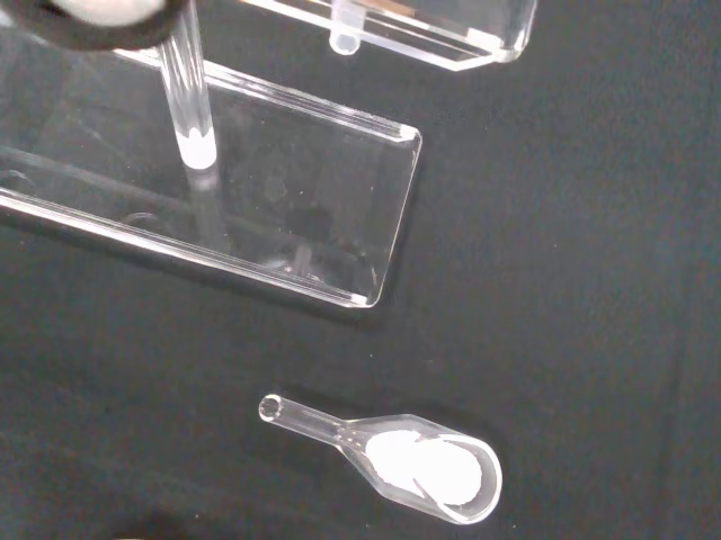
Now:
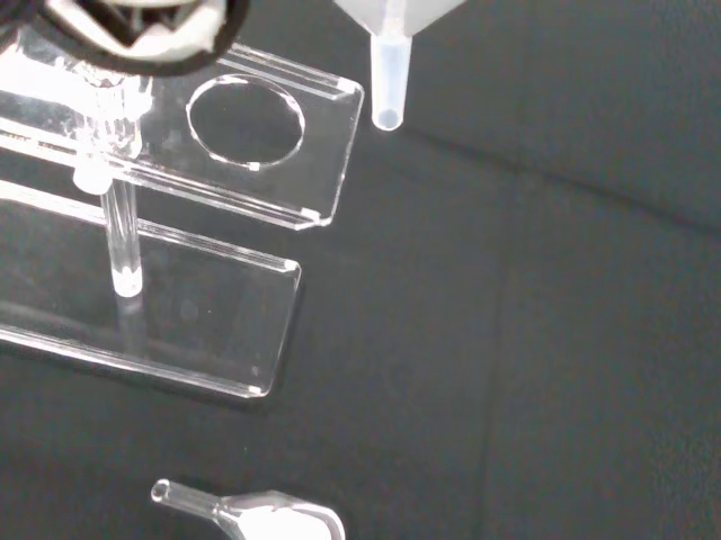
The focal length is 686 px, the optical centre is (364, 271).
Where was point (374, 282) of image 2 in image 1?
[517, 159]
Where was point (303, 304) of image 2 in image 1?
[423, 186]
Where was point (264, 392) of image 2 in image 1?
[370, 302]
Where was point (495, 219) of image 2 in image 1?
[684, 75]
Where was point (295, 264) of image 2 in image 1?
[414, 132]
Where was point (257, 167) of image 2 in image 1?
out of view
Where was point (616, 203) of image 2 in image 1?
out of view
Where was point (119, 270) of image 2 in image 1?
[185, 133]
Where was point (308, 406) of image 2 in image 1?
[427, 321]
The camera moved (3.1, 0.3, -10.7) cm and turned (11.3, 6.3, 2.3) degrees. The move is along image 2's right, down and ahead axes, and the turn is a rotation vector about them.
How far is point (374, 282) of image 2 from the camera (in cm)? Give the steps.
In image 1: (517, 159)
Lens distortion: small
Corrected for the turn = (517, 159) rotated by (-11.3, -6.3, -2.3) degrees = (436, 292)
Disparity in x = 436 - 374 = 62 px
Pixels from centre = 436 - 364 = 72 px
Depth = (focal length * move right - pixels from centre * move ahead) / disparity = (686 * 3.1 - 72 * (-10.7)) / 62 = (2126.6 - (-770.4)) / 62 = 2897 / 62 = 46.7 cm
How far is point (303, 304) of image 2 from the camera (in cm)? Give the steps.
In image 1: (423, 186)
Lens distortion: small
Corrected for the turn = (423, 186) rotated by (-11.3, -6.3, -2.3) degrees = (346, 321)
Disparity in x = 346 - 303 = 43 px
Pixels from centre = 346 - 364 = -18 px
Depth = (focal length * move right - pixels from centre * move ahead) / disparity = (686 * 3.1 - (-18) * (-10.7)) / 43 = (2126.6 - 192.6) / 43 = 1934 / 43 = 45.0 cm
